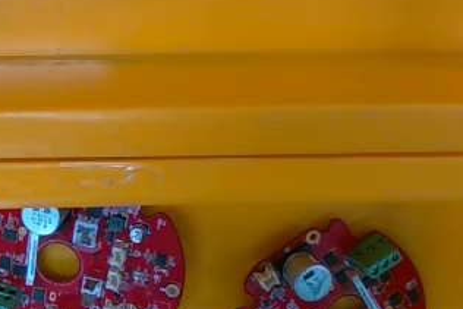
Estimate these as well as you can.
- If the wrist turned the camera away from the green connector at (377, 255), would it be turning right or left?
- left
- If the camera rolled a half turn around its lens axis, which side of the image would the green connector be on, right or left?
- left
